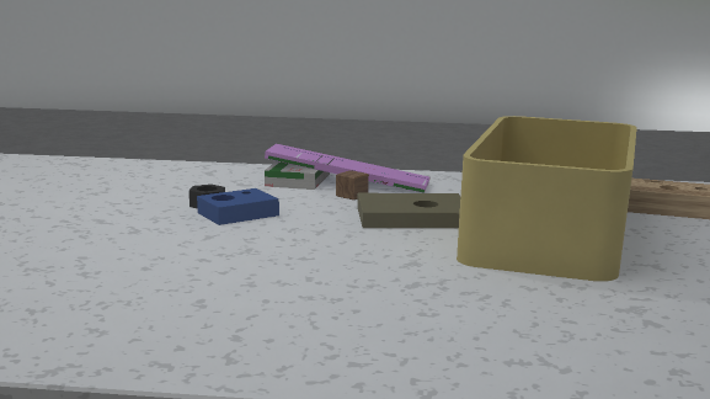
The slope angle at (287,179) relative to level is 89°.
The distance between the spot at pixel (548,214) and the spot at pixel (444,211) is 0.149 meters.
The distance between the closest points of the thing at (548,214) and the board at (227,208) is 0.185 meters.
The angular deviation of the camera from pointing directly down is 75°.
